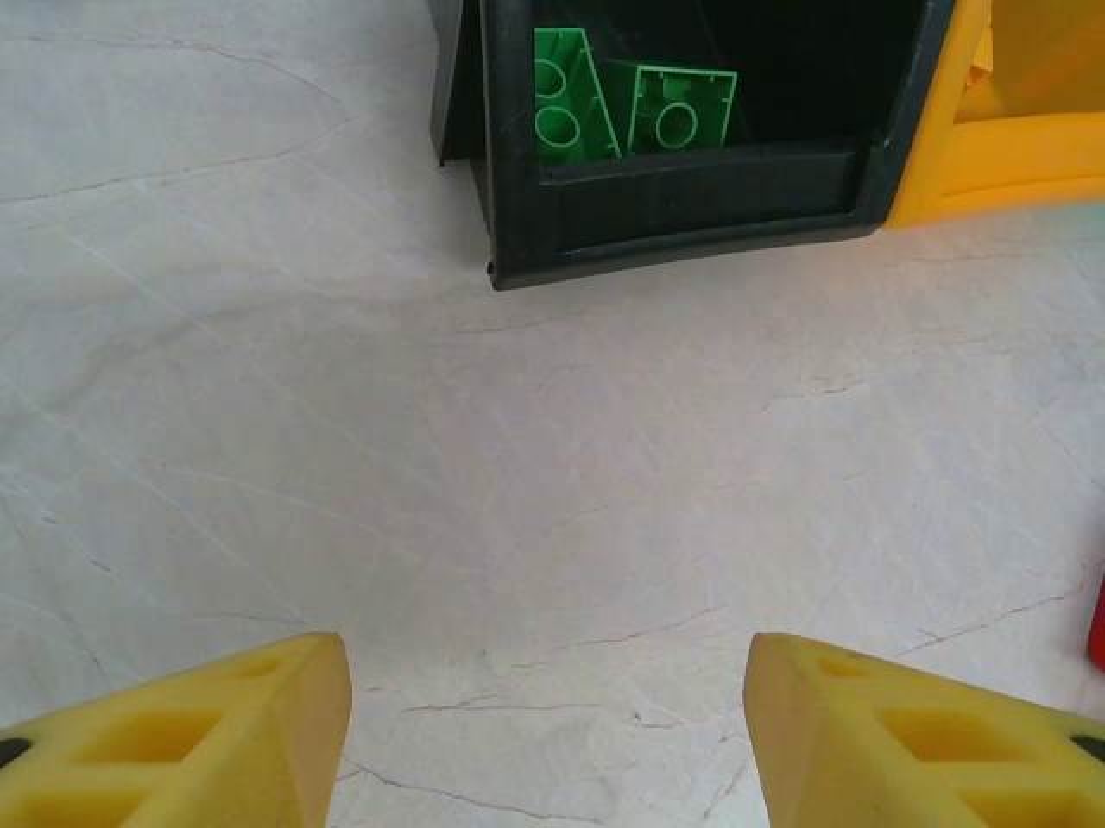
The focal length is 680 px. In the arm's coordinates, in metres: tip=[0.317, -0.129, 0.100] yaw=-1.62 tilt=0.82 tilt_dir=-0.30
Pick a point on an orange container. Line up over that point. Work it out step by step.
Orange container: pixel (1010, 133)
Spot straight below the gripper: (460, 662)
Gap right in the image ≈ 0.151 m
Gap up in the image ≈ 0.148 m
Image right, in the arm's axes = (cos(yaw), sin(yaw)) = (cos(-1.62), sin(-1.62)) = (-0.049, -0.999)
Image up, in the arm's axes = (-sin(yaw), cos(yaw)) = (0.999, -0.049)
Move = gap right × image right + gap up × image up = 0.151 × (-0.049, -0.999) + 0.148 × (0.999, -0.049) = (0.140, -0.158) m
New position = tip + move = (0.317, -0.129) + (0.140, -0.158) = (0.457, -0.287) m
Distance to move = √(0.140² + (-0.158)²) = 0.211 m
Lined up before moving (within 0.02 m)? 0.211 ≥ 0.02, so no
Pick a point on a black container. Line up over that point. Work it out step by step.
Black container: pixel (834, 73)
Spot straight below the gripper: (460, 662)
Gap right in the image ≈ 0.094 m
Gap up in the image ≈ 0.159 m
Image right, in the arm's axes = (cos(yaw), sin(yaw)) = (cos(-1.62), sin(-1.62)) = (-0.049, -0.999)
Image up, in the arm's axes = (-sin(yaw), cos(yaw)) = (0.999, -0.049)
Move = gap right × image right + gap up × image up = 0.094 × (-0.049, -0.999) + 0.159 × (0.999, -0.049) = (0.154, -0.102) m
New position = tip + move = (0.317, -0.129) + (0.154, -0.102) = (0.471, -0.231) m
Distance to move = √(0.154² + (-0.102)²) = 0.185 m
Lined up before moving (within 0.02 m)? 0.185 ≥ 0.02, so no
